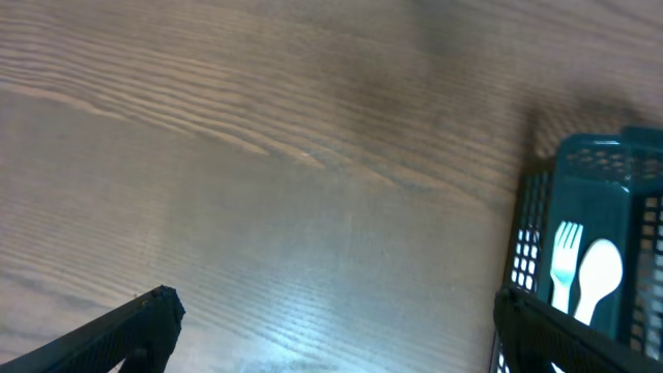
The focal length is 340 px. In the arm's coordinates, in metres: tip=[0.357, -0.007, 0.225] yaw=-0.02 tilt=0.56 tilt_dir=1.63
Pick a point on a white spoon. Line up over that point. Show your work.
White spoon: pixel (602, 270)
Spot straight below the gripper: (344, 246)
Gap right in the image: about 0.238 m
Gap up in the image: about -0.019 m
Image right, in the arm's axes = (cos(yaw), sin(yaw)) = (cos(-0.02), sin(-0.02)) = (1.000, -0.020)
Image up, in the arm's axes = (-sin(yaw), cos(yaw)) = (0.020, 1.000)
Move = gap right * image right + gap up * image up = 0.238 * (1.000, -0.020) + (-0.019) * (0.020, 1.000) = (0.238, -0.024) m
New position = tip + move = (0.357, -0.007) + (0.238, -0.024) = (0.595, -0.031) m
Distance to move = sqrt(0.238^2 + (-0.024)^2) = 0.239 m
Lined up already (within 0.02 m)? 0.239 >= 0.02, so no
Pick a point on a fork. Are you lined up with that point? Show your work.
Fork: pixel (570, 231)
Spot straight below the gripper: (344, 246)
Gap right in the image: about 0.213 m
Gap up in the image: about 0.016 m
Image right, in the arm's axes = (cos(yaw), sin(yaw)) = (cos(-0.02), sin(-0.02)) = (1.000, -0.020)
Image up, in the arm's axes = (-sin(yaw), cos(yaw)) = (0.020, 1.000)
Move = gap right * image right + gap up * image up = 0.213 * (1.000, -0.020) + 0.016 * (0.020, 1.000) = (0.213, 0.012) m
New position = tip + move = (0.357, -0.007) + (0.213, 0.012) = (0.570, 0.005) m
Distance to move = sqrt(0.213^2 + 0.012^2) = 0.213 m
Lined up (within 0.02 m)? 0.213 >= 0.02, so no
